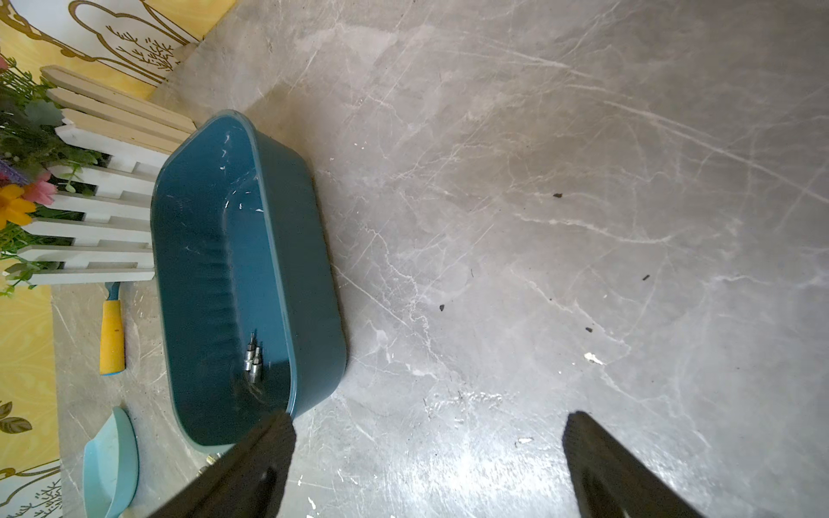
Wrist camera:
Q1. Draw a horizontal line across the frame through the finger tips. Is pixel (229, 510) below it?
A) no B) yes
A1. B)

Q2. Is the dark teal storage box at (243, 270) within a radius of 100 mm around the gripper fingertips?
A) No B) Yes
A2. A)

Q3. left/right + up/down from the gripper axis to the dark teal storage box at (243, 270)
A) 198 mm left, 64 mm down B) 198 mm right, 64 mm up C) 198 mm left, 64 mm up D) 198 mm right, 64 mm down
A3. A)

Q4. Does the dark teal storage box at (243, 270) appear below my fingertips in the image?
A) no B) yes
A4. A)

